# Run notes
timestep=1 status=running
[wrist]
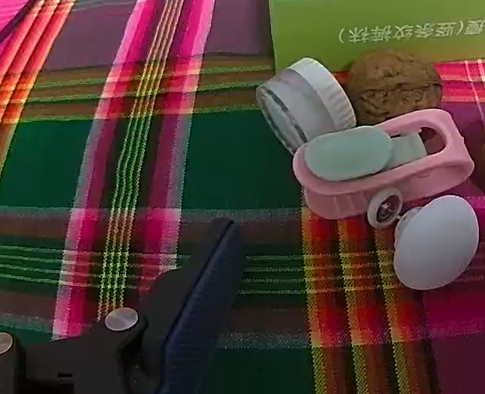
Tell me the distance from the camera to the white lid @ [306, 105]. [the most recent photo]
4.8 in
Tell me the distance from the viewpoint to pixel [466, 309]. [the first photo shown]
4.3 in
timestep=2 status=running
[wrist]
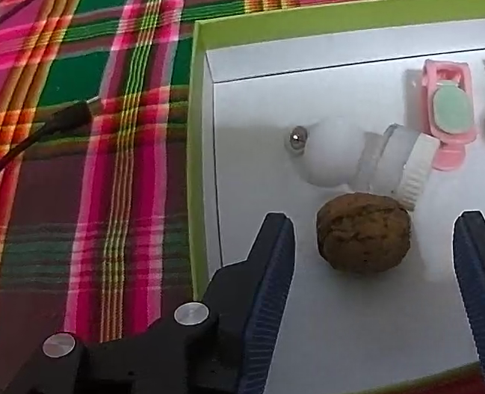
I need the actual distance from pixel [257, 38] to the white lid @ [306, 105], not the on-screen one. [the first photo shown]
2.4 in
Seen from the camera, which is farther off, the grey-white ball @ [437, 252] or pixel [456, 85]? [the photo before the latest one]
pixel [456, 85]
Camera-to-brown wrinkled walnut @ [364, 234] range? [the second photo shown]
5.1 in
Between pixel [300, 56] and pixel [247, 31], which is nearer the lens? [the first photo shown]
pixel [300, 56]
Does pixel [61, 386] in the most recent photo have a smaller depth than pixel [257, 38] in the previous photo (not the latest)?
yep
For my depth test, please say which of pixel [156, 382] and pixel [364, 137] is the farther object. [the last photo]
pixel [364, 137]
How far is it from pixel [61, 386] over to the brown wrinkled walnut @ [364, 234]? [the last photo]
3.6 in
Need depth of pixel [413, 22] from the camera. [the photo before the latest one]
5.2 in
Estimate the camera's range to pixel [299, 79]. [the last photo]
7.7 in
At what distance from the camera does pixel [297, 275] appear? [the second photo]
6.0 in
